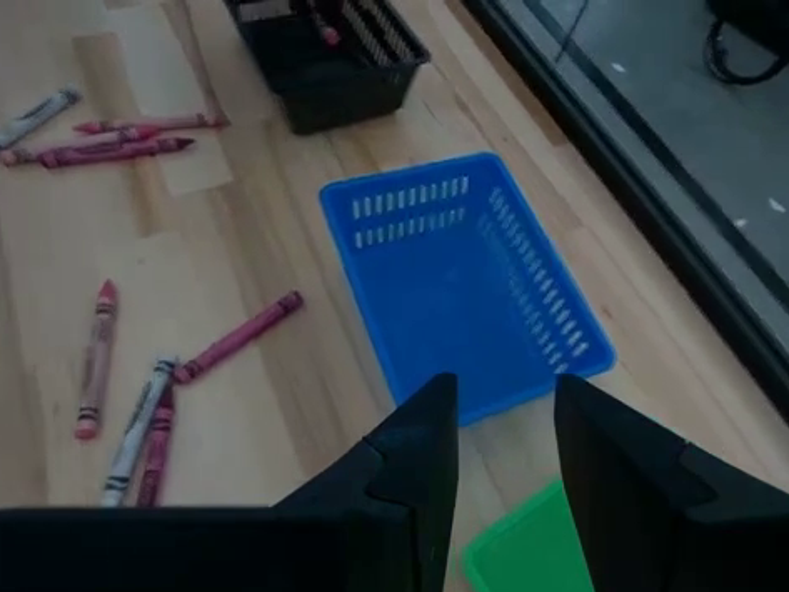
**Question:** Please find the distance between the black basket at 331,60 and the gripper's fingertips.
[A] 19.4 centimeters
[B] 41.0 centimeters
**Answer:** [B] 41.0 centimeters

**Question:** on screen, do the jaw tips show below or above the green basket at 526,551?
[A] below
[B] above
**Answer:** [B] above

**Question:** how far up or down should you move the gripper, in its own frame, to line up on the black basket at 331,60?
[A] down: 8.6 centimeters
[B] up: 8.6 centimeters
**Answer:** [B] up: 8.6 centimeters

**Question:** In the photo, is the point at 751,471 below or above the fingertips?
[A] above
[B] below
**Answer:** [B] below

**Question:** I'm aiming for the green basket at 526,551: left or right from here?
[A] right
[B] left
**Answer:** [A] right

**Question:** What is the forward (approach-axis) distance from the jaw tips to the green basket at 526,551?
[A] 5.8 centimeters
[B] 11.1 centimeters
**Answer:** [B] 11.1 centimeters

